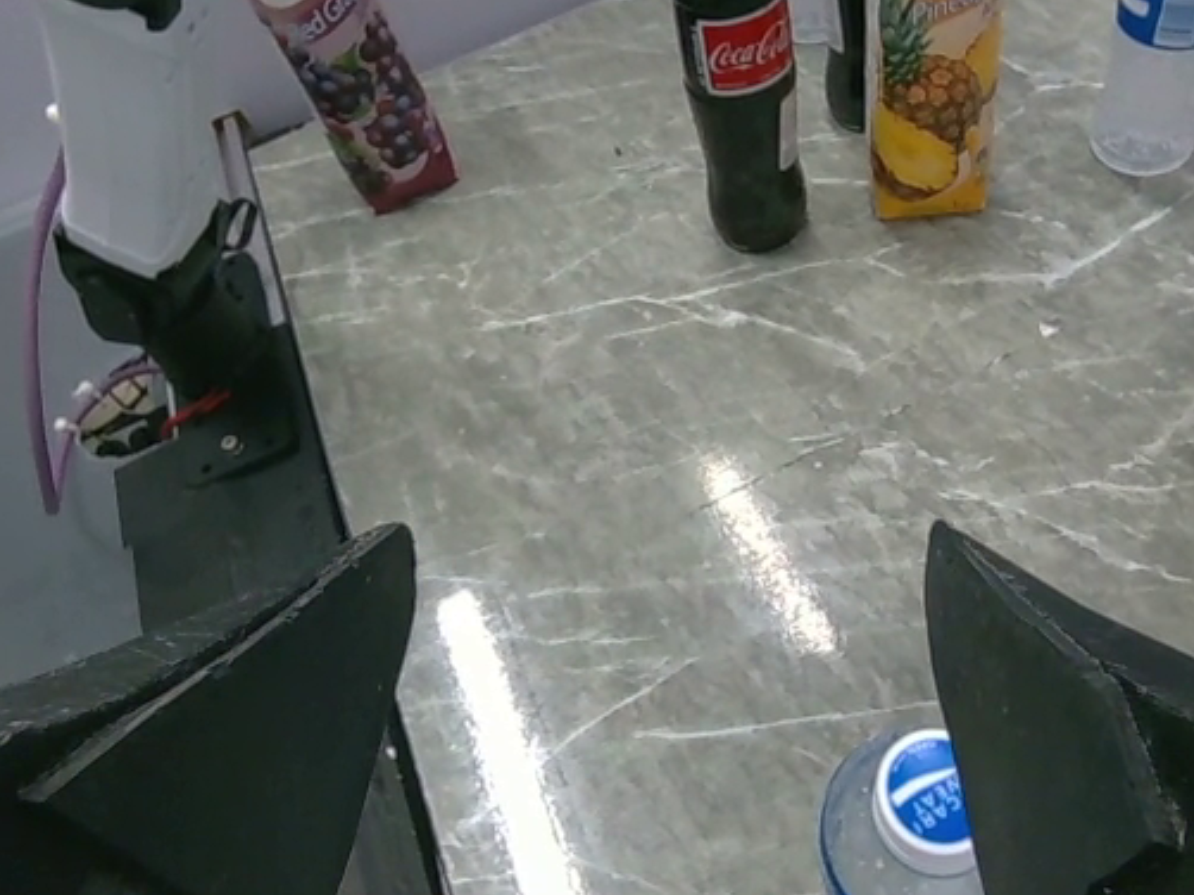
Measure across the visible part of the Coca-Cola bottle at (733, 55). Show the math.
Real size ≈ 6.1 cm
Opposite edges: (683, 63), (794, 47)
Size in the image = √((794 - 683)² + (63 - 47)²) = 112 px
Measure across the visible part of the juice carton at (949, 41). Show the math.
Real size ≈ 7.0 cm
Opposite edges: (869, 41), (1000, 41)
Size in the image = 1000 - 869 = 131 px
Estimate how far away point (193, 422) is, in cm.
59.8
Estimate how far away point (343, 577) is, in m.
0.120
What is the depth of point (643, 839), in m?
0.423
